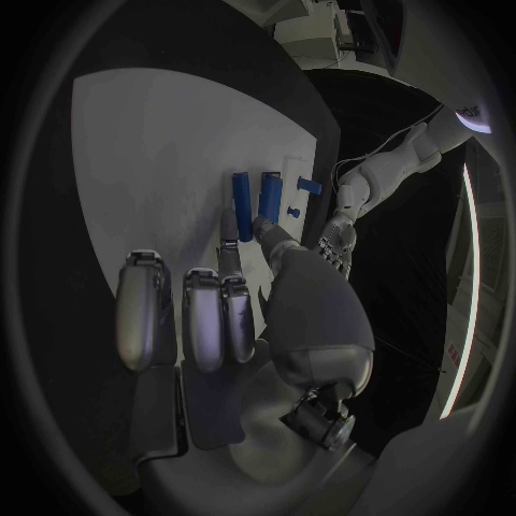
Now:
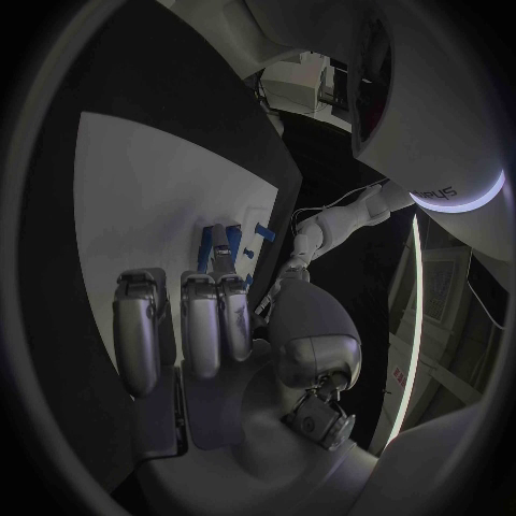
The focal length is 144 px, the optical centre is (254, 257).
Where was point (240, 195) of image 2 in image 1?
[274, 141]
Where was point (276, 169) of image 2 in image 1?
[311, 115]
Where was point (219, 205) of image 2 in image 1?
[252, 152]
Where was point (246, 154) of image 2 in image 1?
[273, 94]
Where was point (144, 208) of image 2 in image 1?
[157, 158]
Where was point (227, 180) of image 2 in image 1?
[255, 122]
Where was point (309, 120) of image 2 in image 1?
[334, 72]
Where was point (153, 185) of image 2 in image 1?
[163, 131]
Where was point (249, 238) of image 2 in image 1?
[292, 194]
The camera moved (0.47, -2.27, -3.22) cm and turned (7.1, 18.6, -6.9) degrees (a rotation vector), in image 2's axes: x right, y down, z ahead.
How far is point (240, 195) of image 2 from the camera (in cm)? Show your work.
Same point in image 1: (274, 141)
Lens distortion: too large to triangulate
Depth by eye: about 21.1 cm
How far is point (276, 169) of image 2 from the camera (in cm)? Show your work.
Same point in image 1: (311, 115)
Lens distortion: too large to triangulate
Depth by eye: about 30.8 cm
